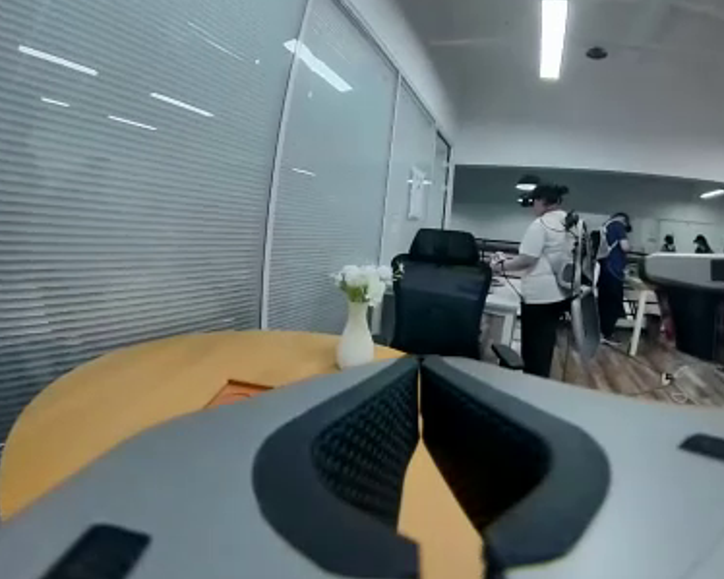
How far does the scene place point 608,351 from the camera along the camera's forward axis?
2.53 metres

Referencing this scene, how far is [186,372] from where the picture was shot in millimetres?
744

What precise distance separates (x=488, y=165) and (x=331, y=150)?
2.99 metres

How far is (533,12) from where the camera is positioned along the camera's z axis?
173.8 cm

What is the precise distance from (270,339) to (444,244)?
2.993 feet

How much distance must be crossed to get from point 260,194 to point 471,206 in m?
4.51

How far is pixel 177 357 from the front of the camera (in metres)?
0.81

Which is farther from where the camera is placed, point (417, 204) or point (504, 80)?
point (504, 80)

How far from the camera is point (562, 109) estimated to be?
2839 mm

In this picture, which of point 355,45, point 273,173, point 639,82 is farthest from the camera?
point 639,82

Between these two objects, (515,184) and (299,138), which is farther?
(515,184)

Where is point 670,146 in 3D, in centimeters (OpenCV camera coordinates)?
(408.8, -166.9, 226.3)

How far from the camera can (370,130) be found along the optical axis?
1.71m

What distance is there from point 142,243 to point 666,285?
1.12m

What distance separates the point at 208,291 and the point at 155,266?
0.22 m

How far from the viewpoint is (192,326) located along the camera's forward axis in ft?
3.32

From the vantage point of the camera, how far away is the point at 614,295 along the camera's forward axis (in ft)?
8.55

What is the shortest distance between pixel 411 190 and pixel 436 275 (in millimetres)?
1352

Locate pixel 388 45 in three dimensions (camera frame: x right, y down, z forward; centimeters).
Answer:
(13.5, -171.6, 160.6)

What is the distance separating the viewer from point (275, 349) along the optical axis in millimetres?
944

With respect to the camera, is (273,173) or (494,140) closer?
(273,173)

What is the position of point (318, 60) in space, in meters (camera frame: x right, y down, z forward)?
(-0.252, -1.087, 1.146)

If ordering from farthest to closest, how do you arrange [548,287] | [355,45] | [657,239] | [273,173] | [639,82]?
1. [657,239]
2. [639,82]
3. [548,287]
4. [355,45]
5. [273,173]
